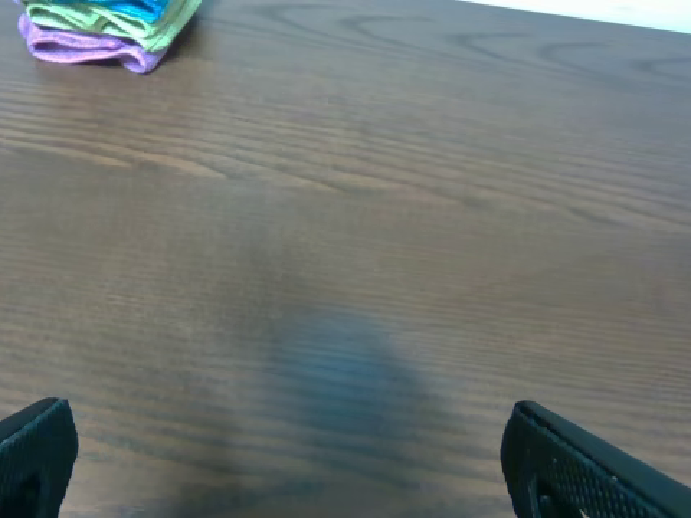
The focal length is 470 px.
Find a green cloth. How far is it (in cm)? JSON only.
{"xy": [85, 20], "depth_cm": 34.0}
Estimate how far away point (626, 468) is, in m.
0.066
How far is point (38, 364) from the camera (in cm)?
21.4
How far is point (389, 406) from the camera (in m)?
0.221
